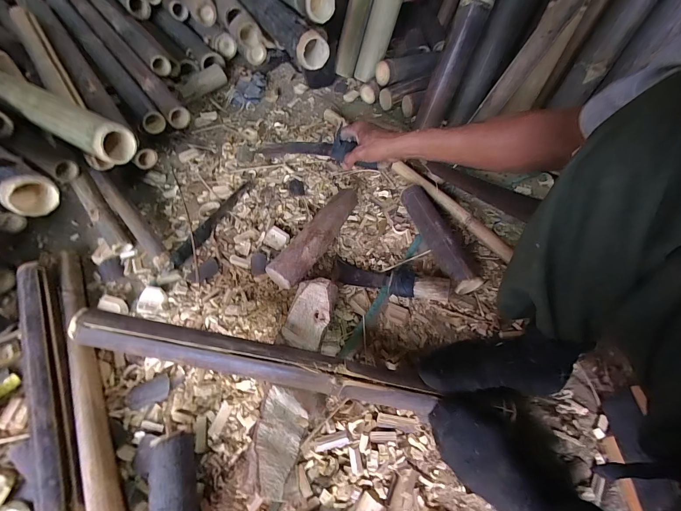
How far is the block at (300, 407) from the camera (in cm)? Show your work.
Edge pixels: (327, 278), (269, 503)
Actual size ~ 38.3 cm
Apparent size = sqrt((327 - 269)**2 + (503 - 278)**2) = 232 px
Focal length ~ 310 px
Depth = focal length * actual size / apparent size = 310 * 38.3 / 232 = 51.2 cm
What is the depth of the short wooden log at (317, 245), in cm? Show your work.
Edge pixels: (356, 193), (272, 281)
Actual size ~ 25.6 cm
Apparent size = sqrt((356 - 272)**2 + (281 - 193)**2) = 122 px
Depth = focal length * actual size / apparent size = 310 * 25.6 / 122 = 65.0 cm
